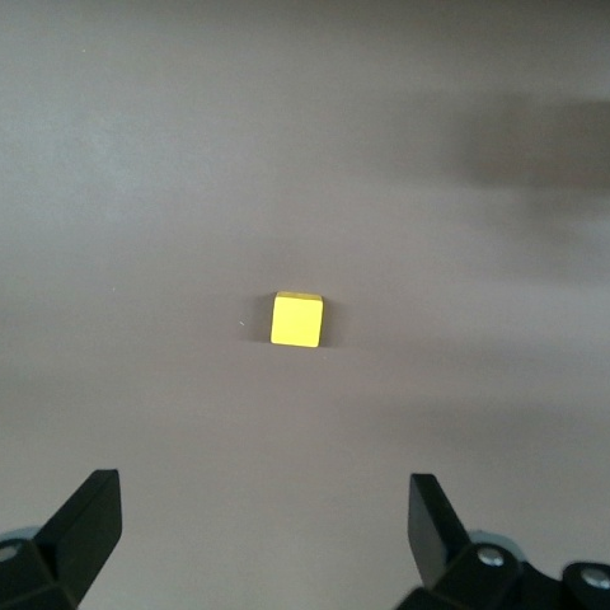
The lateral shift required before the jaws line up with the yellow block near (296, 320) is 0.9 cm right.
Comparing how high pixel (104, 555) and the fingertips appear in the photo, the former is lower.
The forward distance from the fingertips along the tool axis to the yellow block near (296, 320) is 34.3 cm.
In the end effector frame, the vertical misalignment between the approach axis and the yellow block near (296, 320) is 0.6 cm up.
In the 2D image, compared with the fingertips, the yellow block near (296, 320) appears higher.
